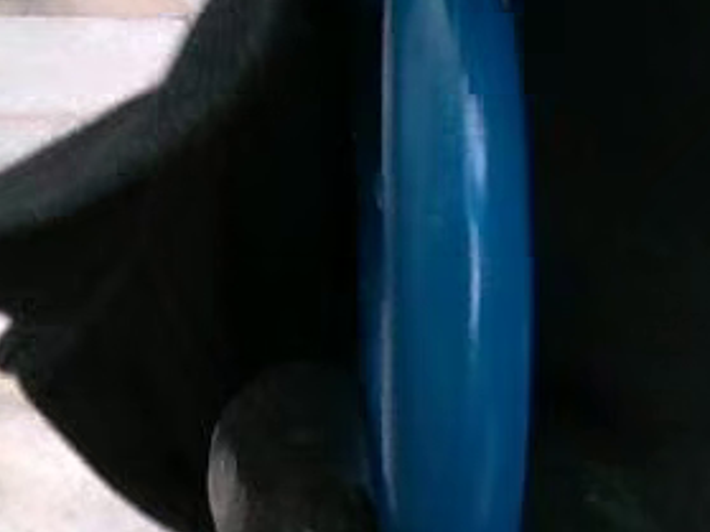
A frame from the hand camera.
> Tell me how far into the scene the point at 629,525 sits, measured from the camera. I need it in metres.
0.066 m, roughly.
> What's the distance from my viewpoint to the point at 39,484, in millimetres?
814 mm from the camera.
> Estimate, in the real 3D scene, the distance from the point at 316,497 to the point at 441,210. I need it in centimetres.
Estimated: 2.1 cm.
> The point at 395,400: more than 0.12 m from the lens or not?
no
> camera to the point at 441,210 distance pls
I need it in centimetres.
Around 6.6 cm.
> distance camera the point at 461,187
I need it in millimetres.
It's 66 mm away.
